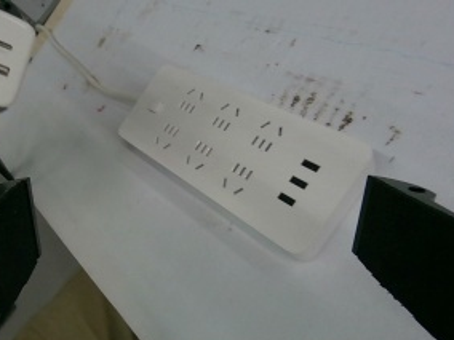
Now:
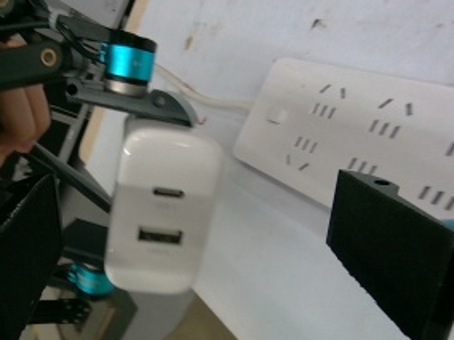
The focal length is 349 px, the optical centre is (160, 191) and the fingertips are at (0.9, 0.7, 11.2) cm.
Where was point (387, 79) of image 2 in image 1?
[229, 90]
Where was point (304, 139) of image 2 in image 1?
[171, 126]
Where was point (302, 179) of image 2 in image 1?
[164, 155]
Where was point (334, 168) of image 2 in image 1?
[187, 148]
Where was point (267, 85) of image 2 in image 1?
[153, 83]
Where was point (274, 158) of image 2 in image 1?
[147, 138]
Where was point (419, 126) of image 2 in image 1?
[241, 124]
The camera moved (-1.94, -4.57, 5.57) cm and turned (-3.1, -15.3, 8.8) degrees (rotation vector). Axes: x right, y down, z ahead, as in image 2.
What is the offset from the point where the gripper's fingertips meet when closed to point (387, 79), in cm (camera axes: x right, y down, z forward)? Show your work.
Same point in image 1: (229, 90)
Lens distortion: small
Corrected for the turn = (229, 90) rotated by (3.1, 15.3, -8.8) degrees = (315, 41)
Shift in x = 315 − 387 = -72 px
Pixels from centre = 315 − 160 = 155 px
Depth = (focal length × move right − pixels from centre × move ahead) ÷ shift = (349 × (-1.94) − 155 × 5.57) ÷ (-72) = (-677.06 − 863.35) ÷ (-72) = -1540.41 ÷ (-72) = 21.4 cm
Right of the camera ≈ 14.1 cm
Down from the camera ≈ -7.0 cm
From the fingertips = (right, down, depth) − fingertips = (14.1, -7.0, 21.4) − (0.9, 0.7, 11.2) = (13.2, -7.7, 10.2) cm
If I closed now, would that point be between the fingertips? no
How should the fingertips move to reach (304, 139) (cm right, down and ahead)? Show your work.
Same point in image 1: (171, 126)
Lens distortion: small
Corrected for the turn = (171, 126) rotated by (3.1, 15.3, -8.8) degrees = (255, 95)
Shift in x = 255 − 304 = -49 px
Pixels from centre = 255 − 160 = 95 px
Depth = (focal length × move right − pixels from centre × move ahead) ÷ shift = (349 × (-1.94) − 95 × 5.57) ÷ (-49) = (-677.06 − 529.15) ÷ (-49) = -1206.21 ÷ (-49) = 24.6 cm
Right of the camera = (x − centre x) × depth ÷ focal length = (304 − 160) × 24.6 ÷ 349 = 10.2 cm
Down from the camera = (y − centre y) × depth ÷ focal length = (139 − 191) × 24.6 ÷ 349 = -3.7 cm
From the fingertips = (right, down, depth) − fingertips = (10.2, -3.7, 24.6) − (0.9, 0.7, 11.2) = (9.3, -4.4, 13.4) cm
If I closed now, would that point be between the fingertips? no
